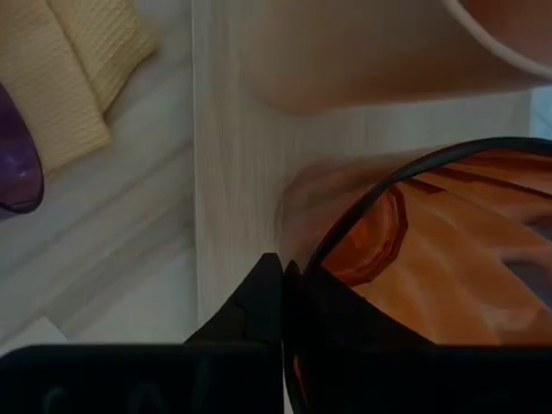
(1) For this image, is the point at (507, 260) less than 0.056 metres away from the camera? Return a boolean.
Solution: False
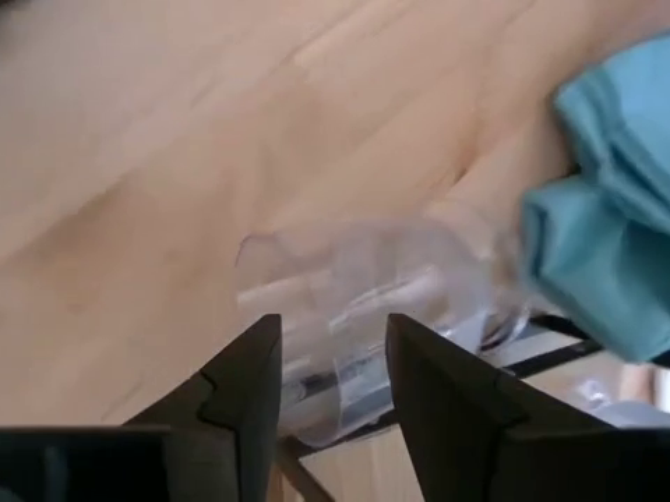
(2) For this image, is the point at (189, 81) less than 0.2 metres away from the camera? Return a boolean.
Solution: True
